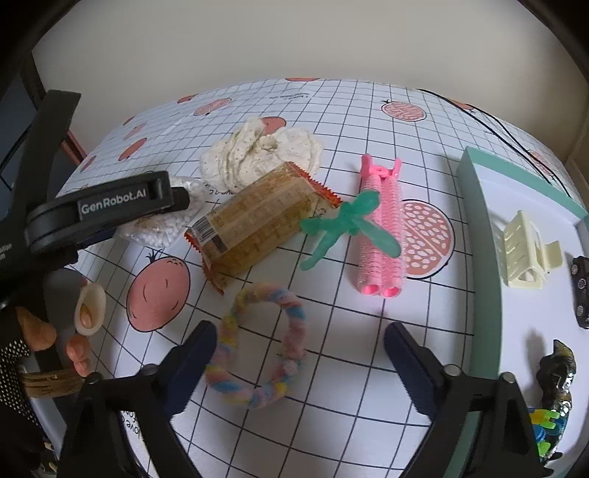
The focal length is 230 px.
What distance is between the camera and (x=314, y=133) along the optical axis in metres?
0.22

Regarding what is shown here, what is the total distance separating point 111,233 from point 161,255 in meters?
0.07

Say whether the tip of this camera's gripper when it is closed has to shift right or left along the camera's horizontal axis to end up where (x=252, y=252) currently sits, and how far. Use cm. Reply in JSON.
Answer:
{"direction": "left", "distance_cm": 2.9}

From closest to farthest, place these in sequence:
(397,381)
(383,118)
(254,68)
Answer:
(397,381) < (383,118) < (254,68)

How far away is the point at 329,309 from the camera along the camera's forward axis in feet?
0.42

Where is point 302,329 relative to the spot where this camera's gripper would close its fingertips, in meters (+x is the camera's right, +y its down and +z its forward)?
(0.001, 0.003, -0.006)

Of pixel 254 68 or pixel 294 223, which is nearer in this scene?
pixel 294 223

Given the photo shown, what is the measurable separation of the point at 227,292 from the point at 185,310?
3.5 cm

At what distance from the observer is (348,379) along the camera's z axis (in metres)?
0.11

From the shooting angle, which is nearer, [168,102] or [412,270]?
[412,270]

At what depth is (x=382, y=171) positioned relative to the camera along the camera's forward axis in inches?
5.77

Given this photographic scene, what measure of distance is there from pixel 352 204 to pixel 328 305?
0.06 metres

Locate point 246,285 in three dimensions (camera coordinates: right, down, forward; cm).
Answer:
(-3.4, 1.7, 14.3)

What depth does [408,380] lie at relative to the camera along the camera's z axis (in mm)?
77

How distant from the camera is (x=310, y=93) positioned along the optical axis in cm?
28.2

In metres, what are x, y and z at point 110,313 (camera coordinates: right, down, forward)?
(-0.167, 0.048, 0.146)

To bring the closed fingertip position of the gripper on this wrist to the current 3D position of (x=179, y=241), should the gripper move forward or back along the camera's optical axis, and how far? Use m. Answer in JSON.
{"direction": "forward", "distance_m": 0.042}

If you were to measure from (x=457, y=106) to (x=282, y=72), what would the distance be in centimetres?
34.2

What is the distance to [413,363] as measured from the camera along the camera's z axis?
0.07 meters

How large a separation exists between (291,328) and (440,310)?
0.09 m

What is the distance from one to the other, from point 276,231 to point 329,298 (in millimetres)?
52

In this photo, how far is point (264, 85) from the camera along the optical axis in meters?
0.33

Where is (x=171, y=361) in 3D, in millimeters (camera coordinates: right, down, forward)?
(-48, 39, 70)

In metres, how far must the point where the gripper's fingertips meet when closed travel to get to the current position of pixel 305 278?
0.03

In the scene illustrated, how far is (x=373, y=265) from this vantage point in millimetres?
113

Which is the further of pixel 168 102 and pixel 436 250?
pixel 168 102

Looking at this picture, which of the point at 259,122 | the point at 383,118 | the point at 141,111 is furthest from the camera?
the point at 141,111
